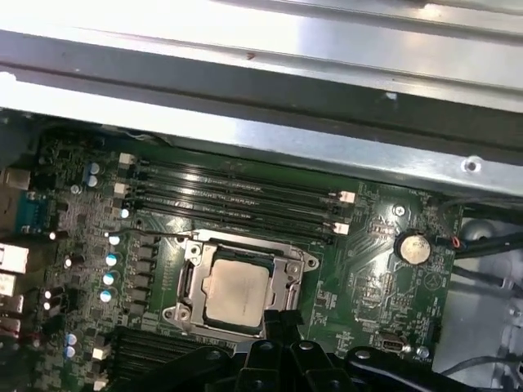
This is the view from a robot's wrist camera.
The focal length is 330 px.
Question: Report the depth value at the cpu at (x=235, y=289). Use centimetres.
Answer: About 22.5 cm.

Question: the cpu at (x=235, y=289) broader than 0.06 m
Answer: nope

